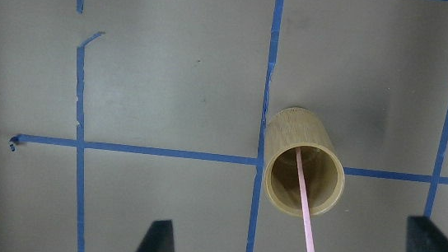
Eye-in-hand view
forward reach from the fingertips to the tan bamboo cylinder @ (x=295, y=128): 0.256 m.
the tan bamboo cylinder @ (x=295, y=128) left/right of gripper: Right.
